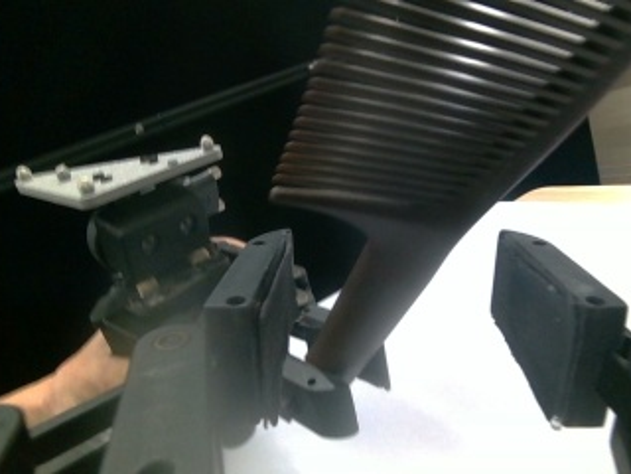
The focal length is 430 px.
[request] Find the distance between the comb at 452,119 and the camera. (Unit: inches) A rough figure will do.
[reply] Roughly 3 inches
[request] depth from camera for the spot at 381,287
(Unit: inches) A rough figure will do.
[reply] Roughly 4 inches
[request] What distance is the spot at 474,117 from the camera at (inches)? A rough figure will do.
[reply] Roughly 3 inches
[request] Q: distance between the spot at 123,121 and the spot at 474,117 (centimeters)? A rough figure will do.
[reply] Roughly 112 centimeters
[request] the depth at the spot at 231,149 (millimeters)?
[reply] Roughly 1170 millimeters
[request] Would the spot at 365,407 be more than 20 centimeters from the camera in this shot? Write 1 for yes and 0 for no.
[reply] 1
